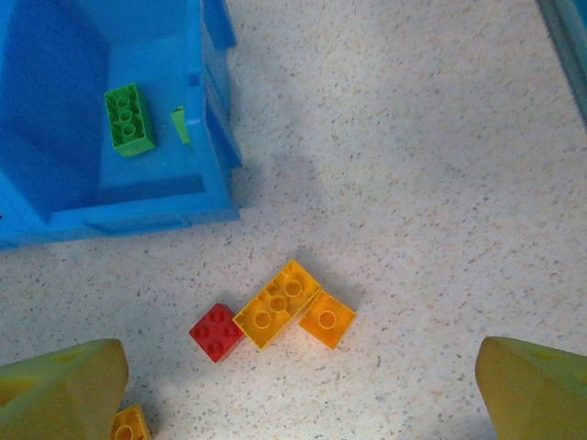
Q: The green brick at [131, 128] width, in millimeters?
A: 35
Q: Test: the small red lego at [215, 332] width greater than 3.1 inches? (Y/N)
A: N
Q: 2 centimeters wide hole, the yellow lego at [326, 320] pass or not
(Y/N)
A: N
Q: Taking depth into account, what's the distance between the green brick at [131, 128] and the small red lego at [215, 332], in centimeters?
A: 19.9
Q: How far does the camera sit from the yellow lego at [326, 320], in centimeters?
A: 26.0
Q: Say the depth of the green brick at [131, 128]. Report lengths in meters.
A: 0.326
